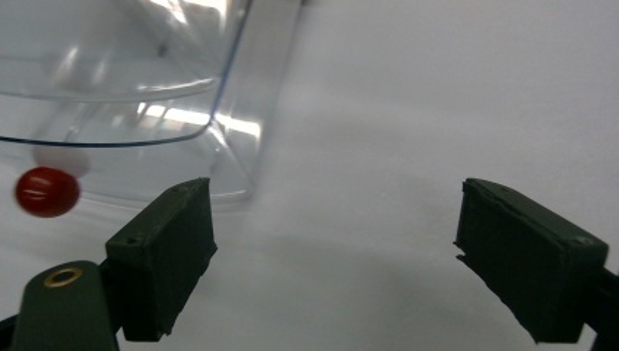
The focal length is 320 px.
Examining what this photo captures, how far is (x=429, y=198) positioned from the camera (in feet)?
0.45

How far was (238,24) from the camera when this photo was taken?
19.6cm

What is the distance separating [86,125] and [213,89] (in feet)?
0.22

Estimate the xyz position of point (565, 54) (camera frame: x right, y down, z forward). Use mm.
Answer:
(144, -67, 177)

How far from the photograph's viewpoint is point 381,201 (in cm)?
13.8

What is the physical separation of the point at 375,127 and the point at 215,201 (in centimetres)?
8.3

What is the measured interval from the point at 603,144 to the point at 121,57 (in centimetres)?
25.6

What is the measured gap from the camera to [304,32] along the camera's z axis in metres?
0.19

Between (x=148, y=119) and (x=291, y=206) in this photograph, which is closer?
(x=291, y=206)

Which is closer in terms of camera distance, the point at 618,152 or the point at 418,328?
the point at 418,328

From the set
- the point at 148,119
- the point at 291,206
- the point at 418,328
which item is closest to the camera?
the point at 418,328

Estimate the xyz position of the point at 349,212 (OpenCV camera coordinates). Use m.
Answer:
(0.017, 0.016, 0.136)

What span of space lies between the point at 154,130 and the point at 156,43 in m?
0.07

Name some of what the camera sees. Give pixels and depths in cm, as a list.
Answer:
- red knob [47,192]: 10.5 cm

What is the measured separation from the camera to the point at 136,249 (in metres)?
0.06

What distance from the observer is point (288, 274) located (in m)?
0.12

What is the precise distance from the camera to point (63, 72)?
0.18 metres

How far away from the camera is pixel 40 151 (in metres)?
0.15
